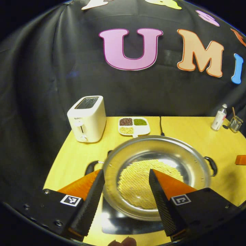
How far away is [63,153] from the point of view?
391 mm

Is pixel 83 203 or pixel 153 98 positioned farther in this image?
pixel 153 98

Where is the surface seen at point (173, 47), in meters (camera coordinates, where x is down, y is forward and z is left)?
(-0.426, 0.368, -0.245)

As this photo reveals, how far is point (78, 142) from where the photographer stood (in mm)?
460

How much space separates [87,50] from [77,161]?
60.3 centimetres

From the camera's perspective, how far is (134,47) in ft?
1.34

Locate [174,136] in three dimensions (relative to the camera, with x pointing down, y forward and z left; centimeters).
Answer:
(7.3, 49.1, -25.0)

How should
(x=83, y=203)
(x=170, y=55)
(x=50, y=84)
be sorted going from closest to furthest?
1. (x=83, y=203)
2. (x=170, y=55)
3. (x=50, y=84)

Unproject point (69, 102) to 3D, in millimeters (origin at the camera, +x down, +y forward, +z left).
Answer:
(-144, 590, 321)

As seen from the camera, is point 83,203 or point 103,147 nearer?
point 83,203

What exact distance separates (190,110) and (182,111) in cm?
6.4

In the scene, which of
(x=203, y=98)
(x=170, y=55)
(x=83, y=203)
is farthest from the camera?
(x=203, y=98)

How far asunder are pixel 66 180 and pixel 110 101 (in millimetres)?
514

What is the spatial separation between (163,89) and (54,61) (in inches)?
25.49

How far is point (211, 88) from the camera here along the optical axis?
1.564 feet

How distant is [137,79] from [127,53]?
0.563 ft

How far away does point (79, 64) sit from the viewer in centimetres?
48.0

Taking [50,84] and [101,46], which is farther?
[50,84]

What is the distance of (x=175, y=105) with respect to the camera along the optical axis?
60.4 centimetres

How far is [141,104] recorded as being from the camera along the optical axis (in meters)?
0.63

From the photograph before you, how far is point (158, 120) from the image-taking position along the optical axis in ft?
2.00

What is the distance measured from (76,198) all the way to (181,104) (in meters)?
0.69

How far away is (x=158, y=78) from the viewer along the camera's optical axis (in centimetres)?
51.1
